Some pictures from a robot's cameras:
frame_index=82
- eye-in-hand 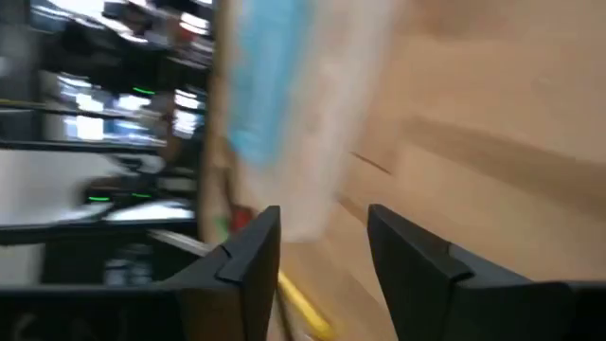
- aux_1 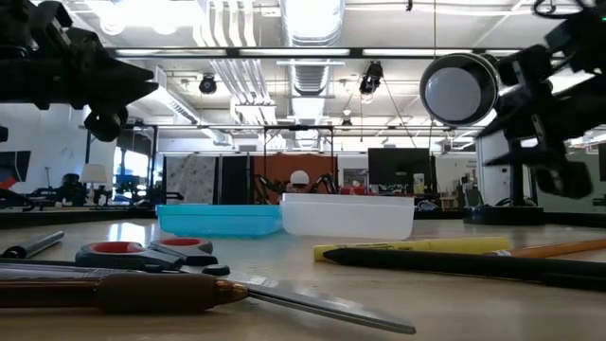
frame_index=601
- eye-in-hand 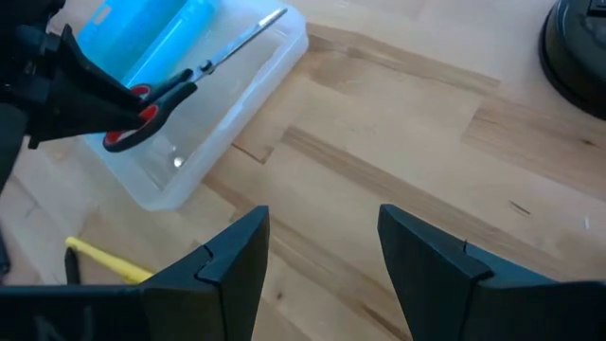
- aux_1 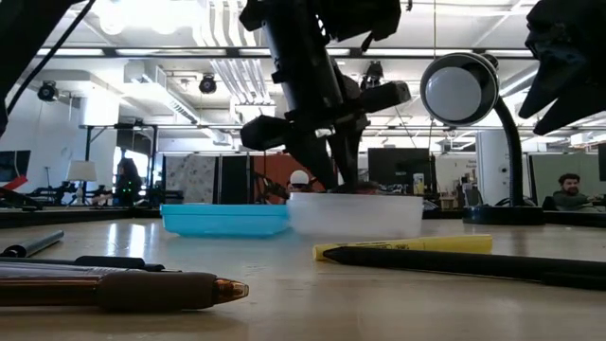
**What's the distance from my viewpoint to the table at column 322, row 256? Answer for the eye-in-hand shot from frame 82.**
Roughly 28.1 cm.

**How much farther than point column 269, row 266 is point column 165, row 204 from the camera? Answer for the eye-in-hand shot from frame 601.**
By about 3.9 cm.

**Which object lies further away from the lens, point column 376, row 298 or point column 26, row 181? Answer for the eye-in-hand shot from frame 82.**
It would be point column 26, row 181.

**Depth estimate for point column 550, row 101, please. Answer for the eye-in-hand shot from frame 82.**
It's 12.9 cm away.

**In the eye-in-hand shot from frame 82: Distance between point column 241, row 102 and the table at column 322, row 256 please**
The distance is about 30.0 cm.

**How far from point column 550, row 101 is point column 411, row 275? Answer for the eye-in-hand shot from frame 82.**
10.9 cm

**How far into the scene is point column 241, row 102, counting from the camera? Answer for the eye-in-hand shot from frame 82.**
It's 48.8 cm away.

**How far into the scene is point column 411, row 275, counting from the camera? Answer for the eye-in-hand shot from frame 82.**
I'd estimate 7.6 cm.

